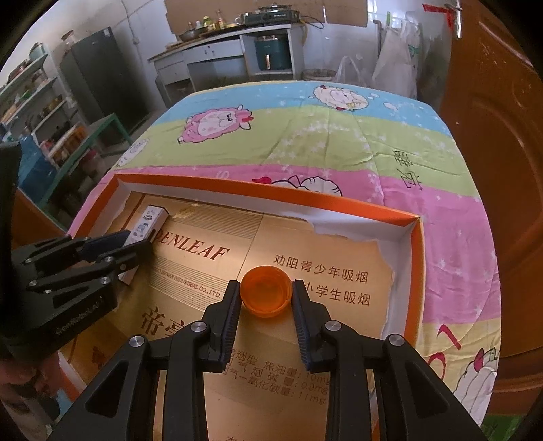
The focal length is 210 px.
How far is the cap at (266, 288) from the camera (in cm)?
12.1
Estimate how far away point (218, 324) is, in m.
0.077
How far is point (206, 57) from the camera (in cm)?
108.5
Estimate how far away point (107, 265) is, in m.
0.106
